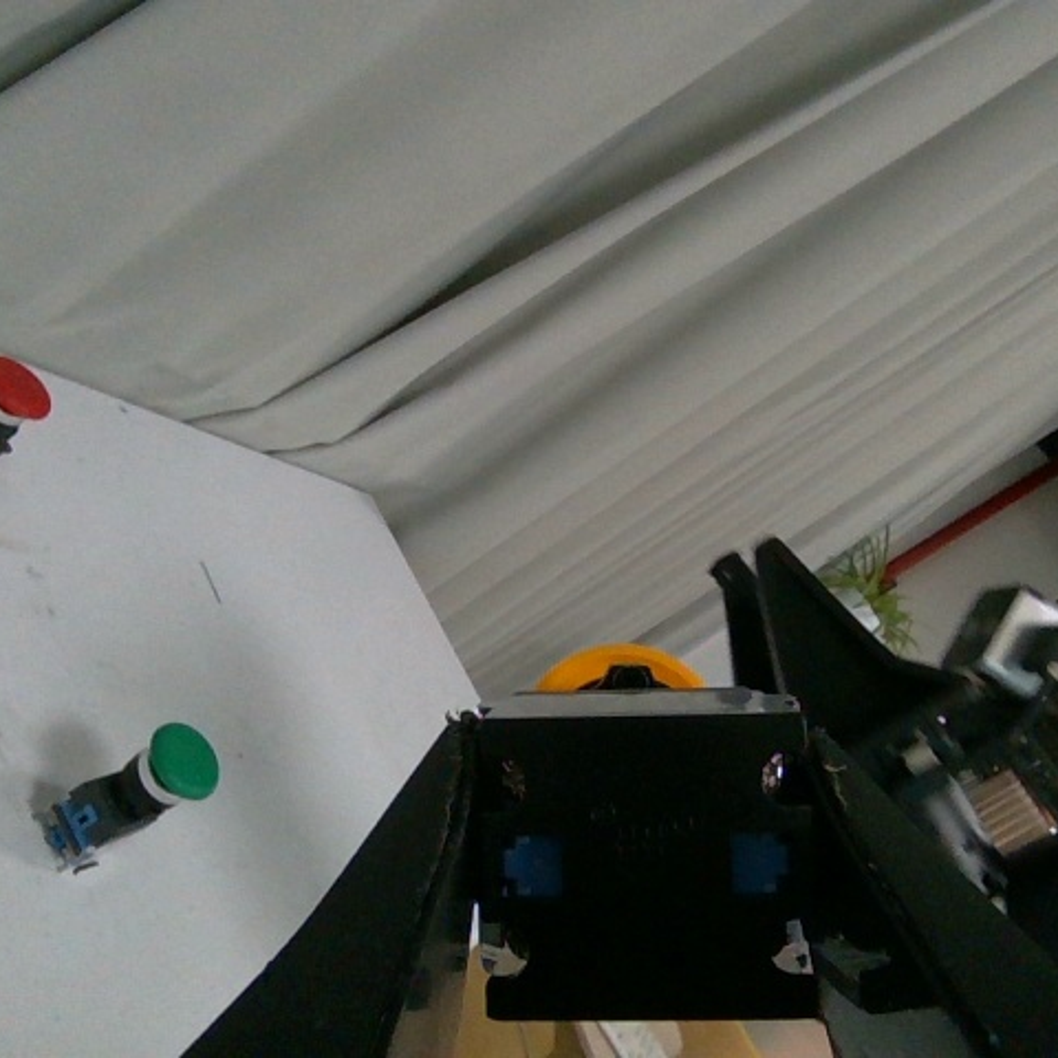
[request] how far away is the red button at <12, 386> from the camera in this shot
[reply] 43.7 centimeters.
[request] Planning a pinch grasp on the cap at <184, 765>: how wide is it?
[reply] 3.2 centimeters.
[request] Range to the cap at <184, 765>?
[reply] 39.7 centimeters.
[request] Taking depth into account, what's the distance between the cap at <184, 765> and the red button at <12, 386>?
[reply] 21.1 centimeters.
